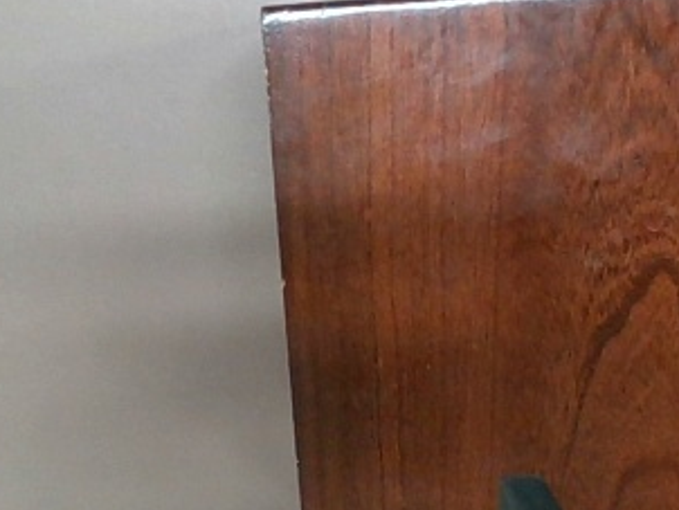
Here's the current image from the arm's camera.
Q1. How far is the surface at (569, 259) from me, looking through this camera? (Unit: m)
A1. 0.365 m

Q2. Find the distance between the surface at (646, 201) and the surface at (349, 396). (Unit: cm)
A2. 14.7 cm

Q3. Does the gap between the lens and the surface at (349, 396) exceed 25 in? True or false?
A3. False

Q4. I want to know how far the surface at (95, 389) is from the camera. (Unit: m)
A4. 0.594 m

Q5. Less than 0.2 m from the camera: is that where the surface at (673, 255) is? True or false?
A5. False

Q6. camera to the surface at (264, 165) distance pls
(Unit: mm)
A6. 561 mm

